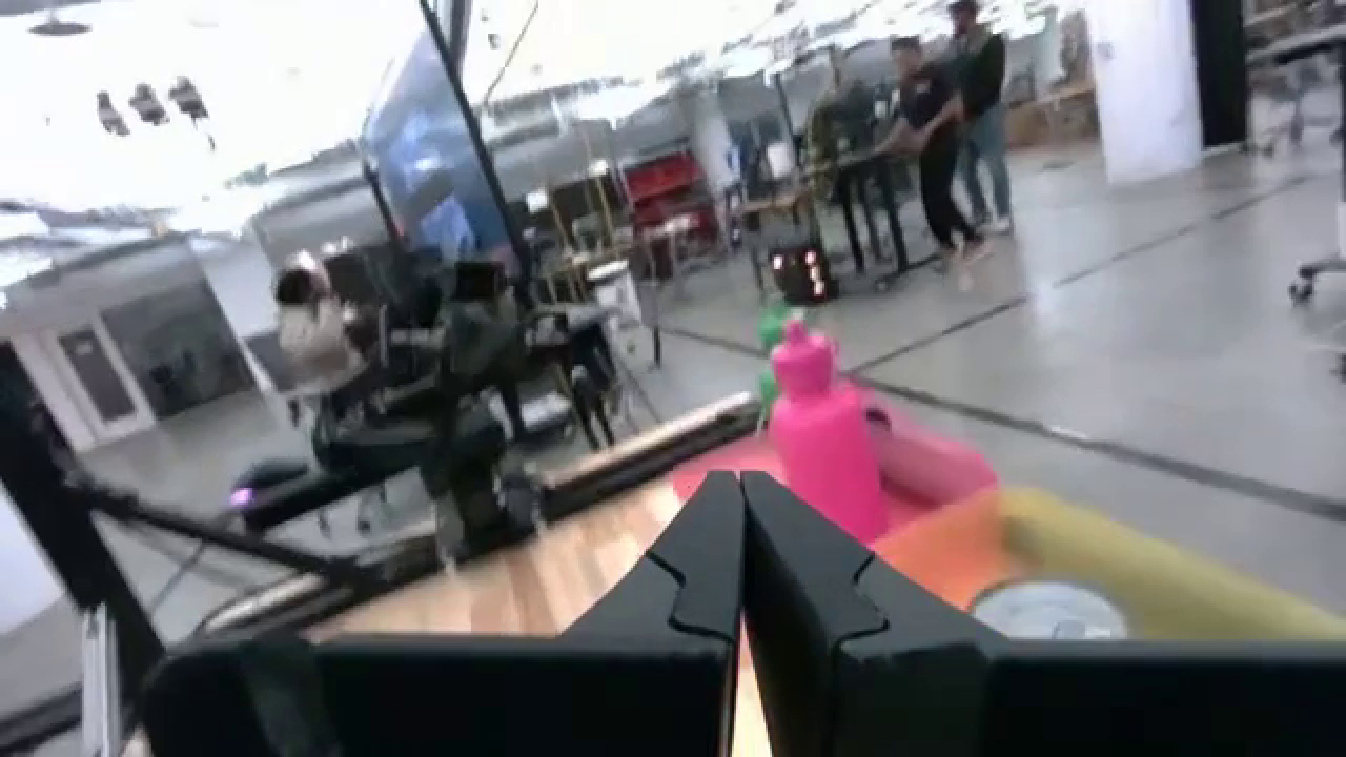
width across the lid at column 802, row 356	4.6cm
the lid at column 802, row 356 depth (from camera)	51.2cm
